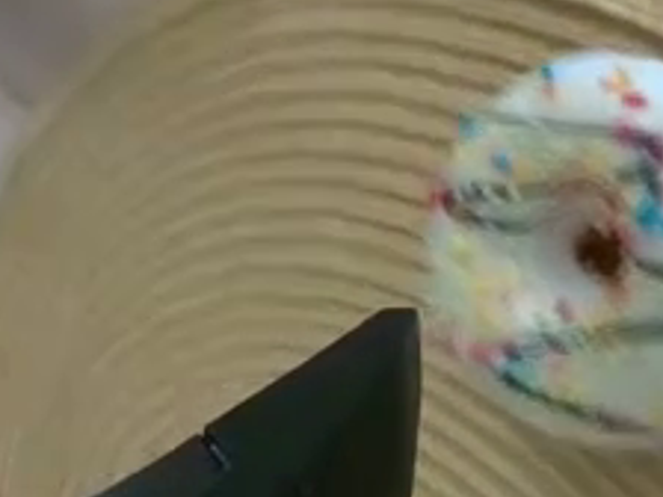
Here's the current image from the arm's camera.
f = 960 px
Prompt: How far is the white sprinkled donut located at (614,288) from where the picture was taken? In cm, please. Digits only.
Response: 10.9

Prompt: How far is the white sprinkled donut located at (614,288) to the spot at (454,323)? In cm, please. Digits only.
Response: 2.5

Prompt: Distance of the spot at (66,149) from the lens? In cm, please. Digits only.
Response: 24.2

